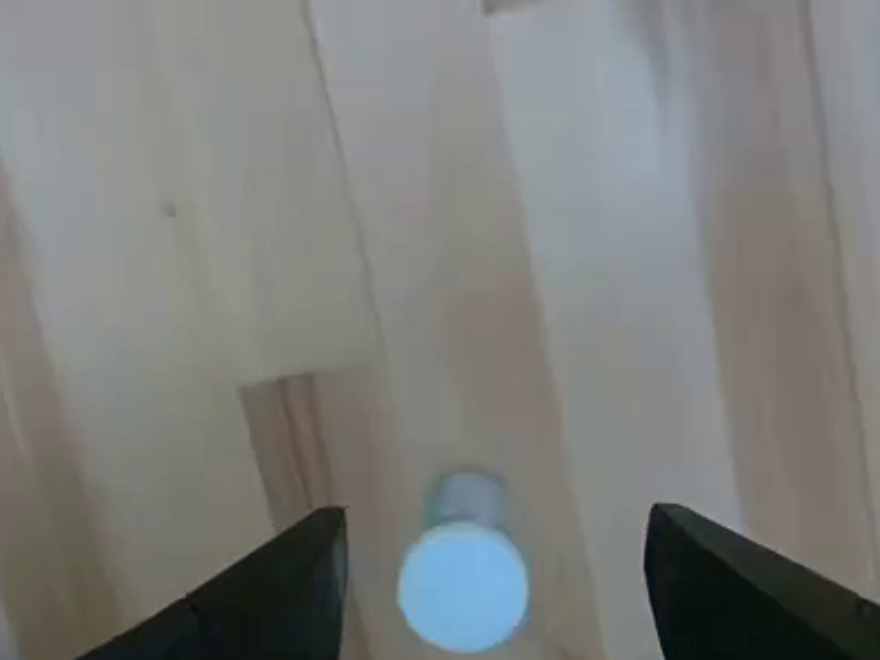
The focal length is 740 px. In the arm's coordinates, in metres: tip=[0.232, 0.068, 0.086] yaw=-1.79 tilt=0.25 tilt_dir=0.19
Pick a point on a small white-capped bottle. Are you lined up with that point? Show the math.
Small white-capped bottle: at (466, 588)
Spot straight below the gripper: (506, 431)
Offset right in the image ≈ -0.008 m
Offset up in the image ≈ -0.023 m
Image right, in the arm's axes = (cos(yaw), sin(yaw)) = (cos(-1.79), sin(-1.79)) = (-0.217, -0.976)
Image up, in the arm's axes = (-sin(yaw), cos(yaw)) = (0.976, -0.217)
Move = offset right · image right + offset up · image up = -0.008 · (-0.217, -0.976) + (-0.023) · (0.976, -0.217) = (-0.021, 0.013) m
Goal = tip + move = (0.232, 0.068) + (-0.021, 0.013) = (0.211, 0.081) m
Distance to move = √((-0.021)² + 0.013²) = 0.025 m
Lined up (within 0.02 m)? 0.025 ≥ 0.02, so no
